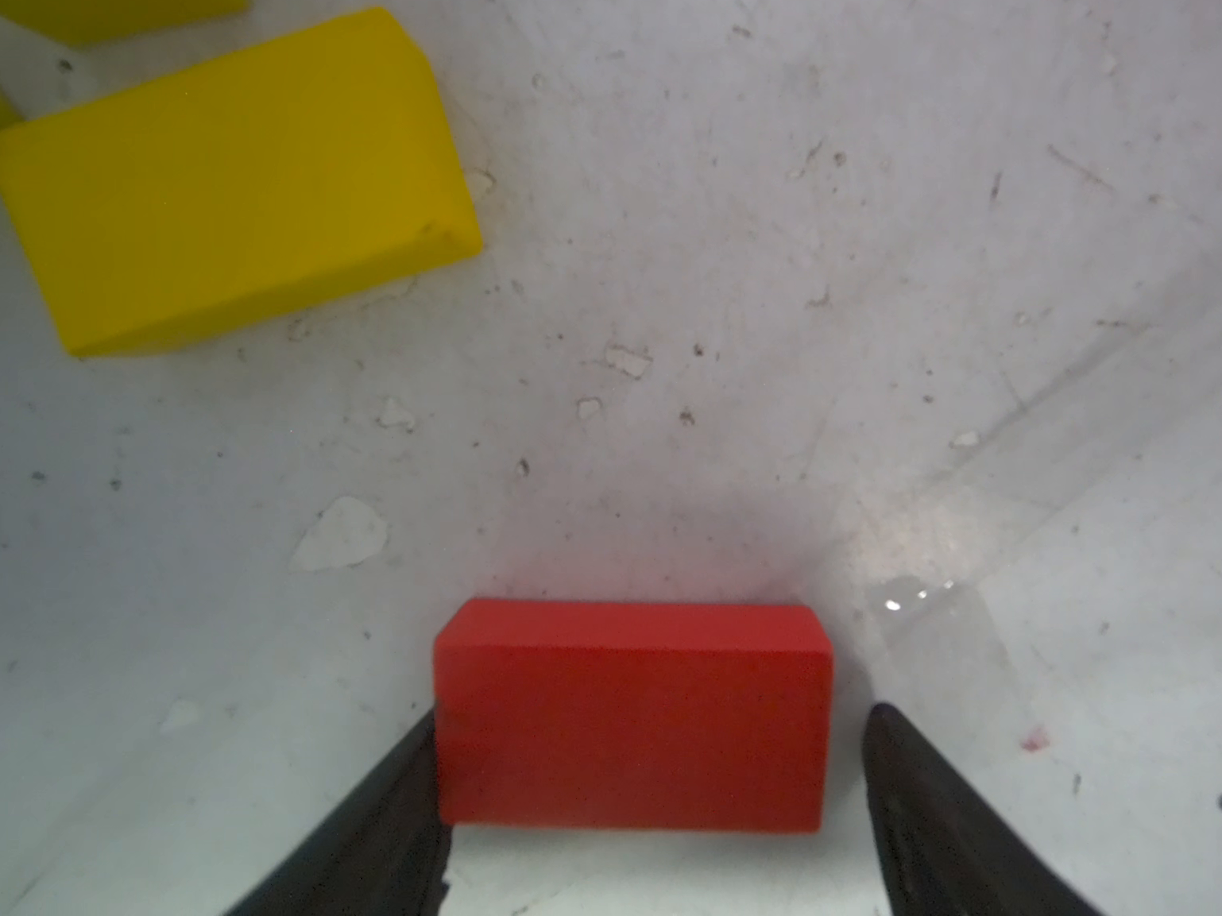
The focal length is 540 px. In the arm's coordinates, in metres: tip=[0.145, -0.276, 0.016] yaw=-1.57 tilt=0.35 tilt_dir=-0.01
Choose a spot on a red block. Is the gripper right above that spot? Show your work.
Red block: at (632, 719)
Going straight down, the gripper lands at: (663, 743)
Error right in the picture ~ -0.005 m
Error up in the picture ~ 0.011 m
Picture right, in the arm's axes = (cos(yaw), sin(yaw)) = (cos(-1.57), sin(-1.57)) = (0.001, -1.000)
Picture up, in the arm's axes = (-sin(yaw), cos(yaw)) = (1.000, 0.001)
Move = error right * picture right + error up * picture up = -0.005 * (0.001, -1.000) + 0.011 * (1.000, 0.001) = (0.011, 0.005) m
Goal = tip + move = (0.145, -0.276) + (0.011, 0.005) = (0.156, -0.271) m
Length of the move = sqrt(0.011**2 + 0.005**2) = 0.012 m
Lined up (within 0.02 m)? 0.012 < 0.02, so yes
